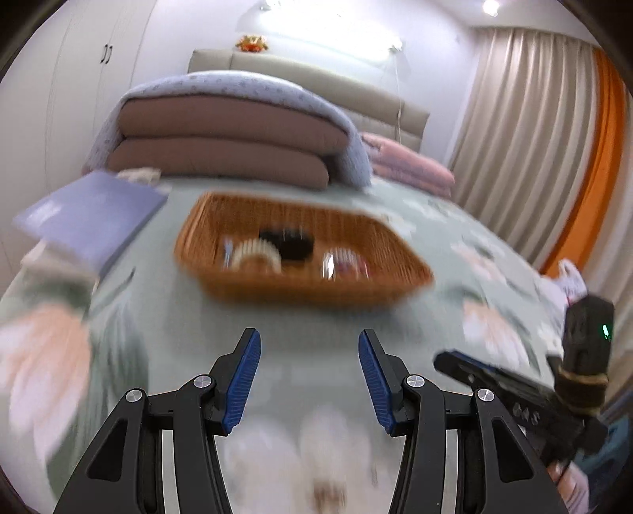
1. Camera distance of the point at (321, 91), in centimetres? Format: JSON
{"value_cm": 133.6}
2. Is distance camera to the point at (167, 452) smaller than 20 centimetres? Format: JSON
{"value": true}
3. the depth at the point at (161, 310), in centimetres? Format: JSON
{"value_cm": 20.8}
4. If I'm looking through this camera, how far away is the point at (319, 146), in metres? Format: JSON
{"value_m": 0.612}
